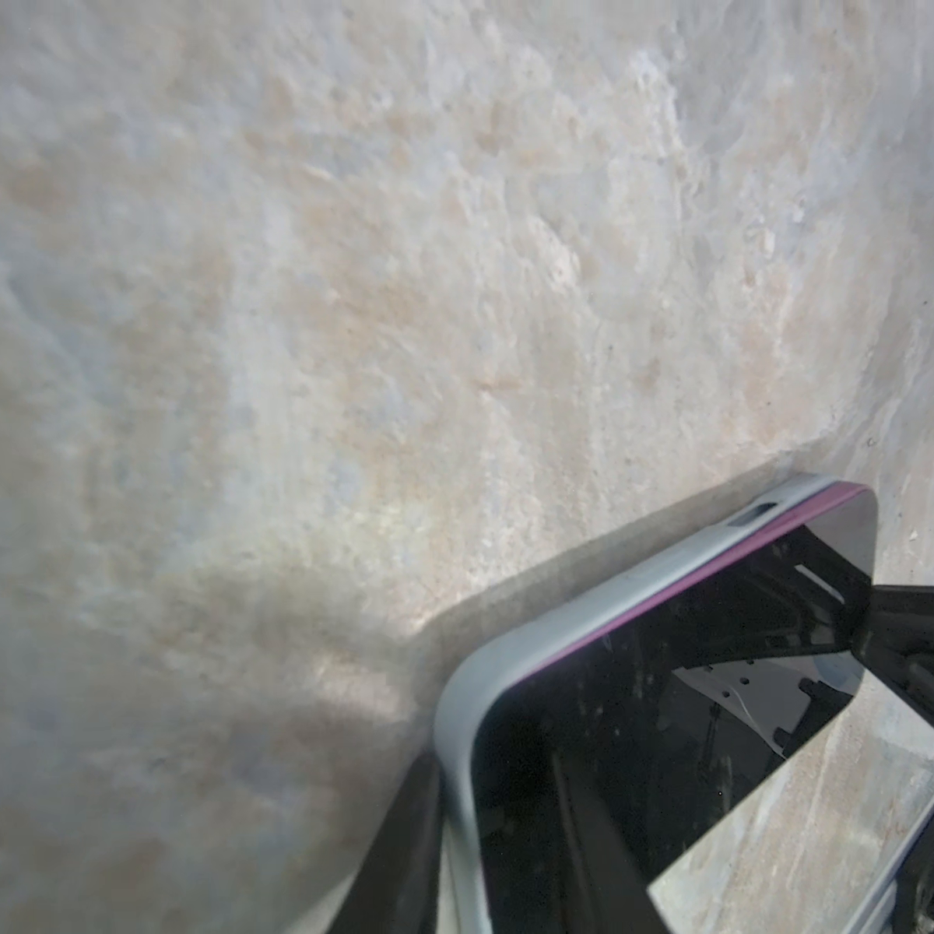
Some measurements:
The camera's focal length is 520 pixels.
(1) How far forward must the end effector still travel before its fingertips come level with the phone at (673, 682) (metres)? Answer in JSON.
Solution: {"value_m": 0.023}
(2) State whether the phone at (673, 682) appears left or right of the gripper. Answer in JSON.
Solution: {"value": "right"}
